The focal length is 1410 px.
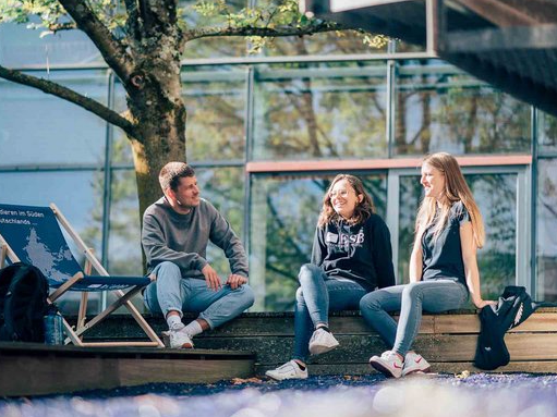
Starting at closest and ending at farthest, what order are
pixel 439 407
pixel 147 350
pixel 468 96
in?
pixel 439 407
pixel 147 350
pixel 468 96

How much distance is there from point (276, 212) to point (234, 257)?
267 inches

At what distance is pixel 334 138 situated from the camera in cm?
1687

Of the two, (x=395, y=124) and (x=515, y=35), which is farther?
(x=395, y=124)

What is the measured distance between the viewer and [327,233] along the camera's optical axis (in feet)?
31.9

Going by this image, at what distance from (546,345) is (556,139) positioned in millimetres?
7244

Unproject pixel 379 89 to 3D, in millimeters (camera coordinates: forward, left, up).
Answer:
(16872, -1211, 1419)

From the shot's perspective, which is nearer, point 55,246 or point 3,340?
point 3,340

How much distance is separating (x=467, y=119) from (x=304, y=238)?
237 cm

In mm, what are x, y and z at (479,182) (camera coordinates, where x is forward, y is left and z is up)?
(16389, -2327, 303)

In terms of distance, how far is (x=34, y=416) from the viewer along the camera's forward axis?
6.81 m

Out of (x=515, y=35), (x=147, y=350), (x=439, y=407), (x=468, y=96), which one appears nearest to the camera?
(x=439, y=407)

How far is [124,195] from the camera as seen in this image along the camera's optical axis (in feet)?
57.5

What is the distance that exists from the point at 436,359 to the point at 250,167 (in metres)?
7.92

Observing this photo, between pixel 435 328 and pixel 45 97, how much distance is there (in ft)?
31.4

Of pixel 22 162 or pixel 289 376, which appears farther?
pixel 22 162

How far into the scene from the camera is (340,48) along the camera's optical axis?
17121 mm

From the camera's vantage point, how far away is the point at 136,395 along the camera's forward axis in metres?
7.82

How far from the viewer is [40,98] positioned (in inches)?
703

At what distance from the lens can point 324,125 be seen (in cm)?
1694

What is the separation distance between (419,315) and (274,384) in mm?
1022

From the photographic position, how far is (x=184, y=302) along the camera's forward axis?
32.2 ft

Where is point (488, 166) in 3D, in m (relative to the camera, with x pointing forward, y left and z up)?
(16.39, -2.44, 0.49)
